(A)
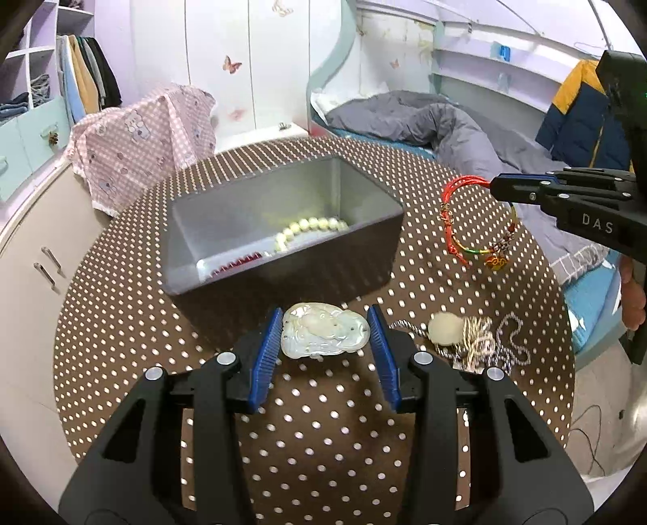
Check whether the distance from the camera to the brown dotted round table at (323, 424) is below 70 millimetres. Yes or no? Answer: No
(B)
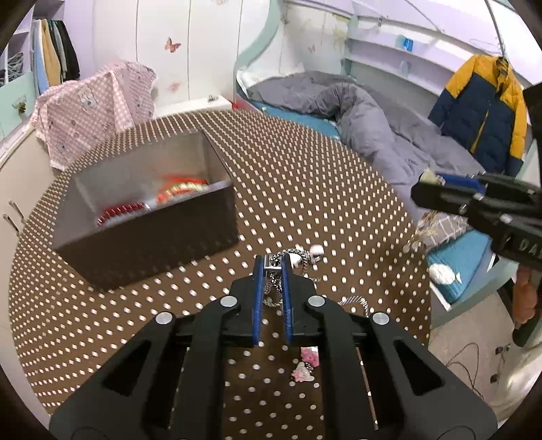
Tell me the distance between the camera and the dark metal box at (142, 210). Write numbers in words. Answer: One hundred six millimetres
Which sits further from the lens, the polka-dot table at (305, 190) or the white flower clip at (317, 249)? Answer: The polka-dot table
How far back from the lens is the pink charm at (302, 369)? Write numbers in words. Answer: One hundred three millimetres
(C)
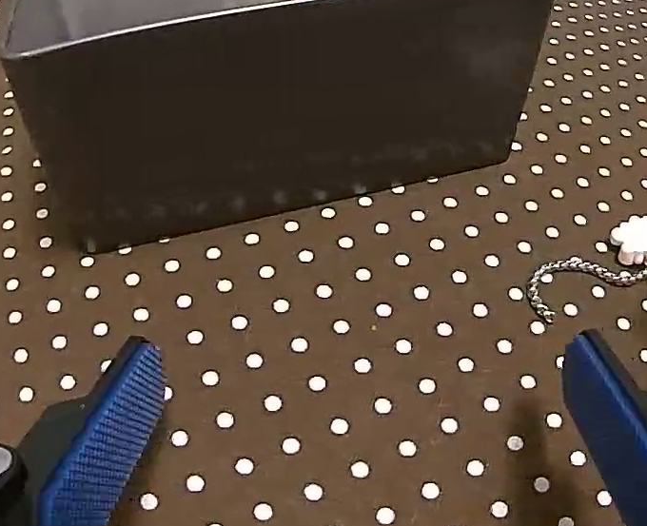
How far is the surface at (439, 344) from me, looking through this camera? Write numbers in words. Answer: One hundred forty-five millimetres
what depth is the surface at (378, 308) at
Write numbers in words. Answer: One hundred fifty-one millimetres
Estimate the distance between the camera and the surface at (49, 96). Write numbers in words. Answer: One hundred fifteen millimetres
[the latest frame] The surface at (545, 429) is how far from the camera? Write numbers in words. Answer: One hundred thirty-one millimetres
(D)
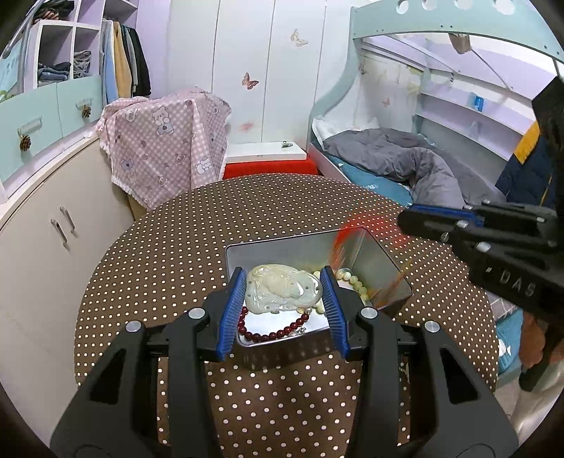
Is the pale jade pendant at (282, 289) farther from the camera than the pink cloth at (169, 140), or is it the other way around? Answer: The pink cloth
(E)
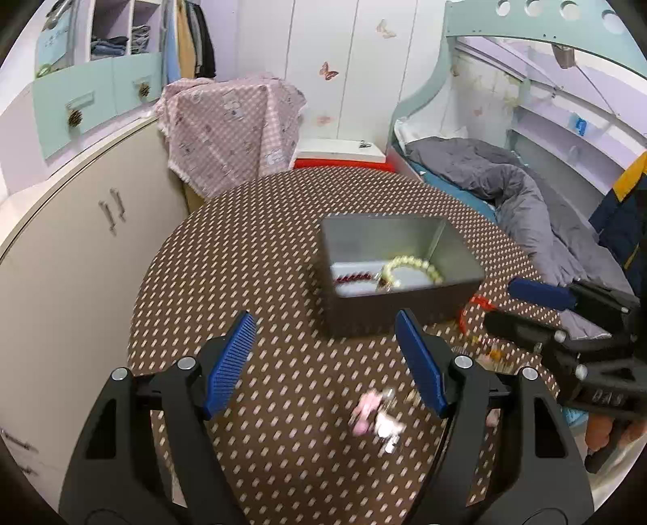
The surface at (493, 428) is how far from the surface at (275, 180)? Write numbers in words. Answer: Four hundred fifty-five millimetres
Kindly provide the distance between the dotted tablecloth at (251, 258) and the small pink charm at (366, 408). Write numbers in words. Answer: One hundred ninety-five millimetres
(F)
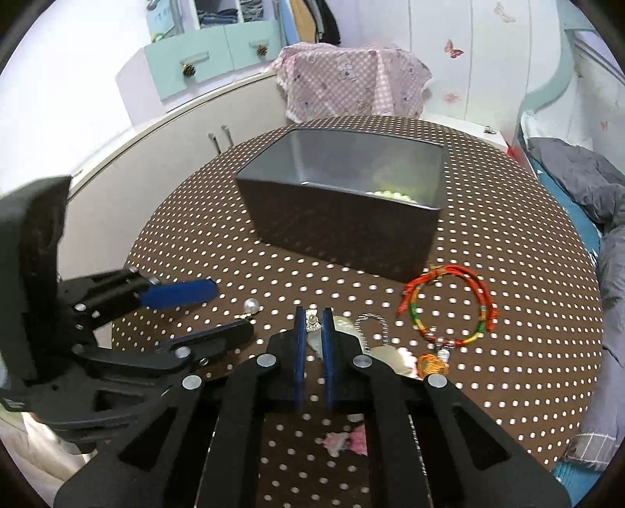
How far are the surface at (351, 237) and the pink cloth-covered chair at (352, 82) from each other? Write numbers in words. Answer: Nine hundred forty-five millimetres
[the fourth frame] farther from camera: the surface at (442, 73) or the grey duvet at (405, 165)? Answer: The surface at (442, 73)
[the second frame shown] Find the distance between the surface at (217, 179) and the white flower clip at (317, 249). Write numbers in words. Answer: One hundred one millimetres
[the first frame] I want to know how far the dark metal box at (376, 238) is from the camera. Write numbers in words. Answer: One hundred forty-two millimetres
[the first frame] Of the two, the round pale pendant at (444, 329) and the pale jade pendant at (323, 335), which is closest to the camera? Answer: The pale jade pendant
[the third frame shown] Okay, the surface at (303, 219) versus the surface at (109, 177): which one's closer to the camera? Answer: The surface at (109, 177)
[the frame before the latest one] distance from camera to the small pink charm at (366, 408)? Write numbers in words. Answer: One hundred fifty-nine millimetres
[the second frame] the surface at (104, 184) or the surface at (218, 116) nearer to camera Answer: The surface at (104, 184)
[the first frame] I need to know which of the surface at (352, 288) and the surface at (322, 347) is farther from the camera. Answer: The surface at (352, 288)
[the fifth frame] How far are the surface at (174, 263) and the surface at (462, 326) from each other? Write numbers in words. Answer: Three hundred twenty-four millimetres
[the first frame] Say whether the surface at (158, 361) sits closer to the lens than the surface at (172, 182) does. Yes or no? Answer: Yes
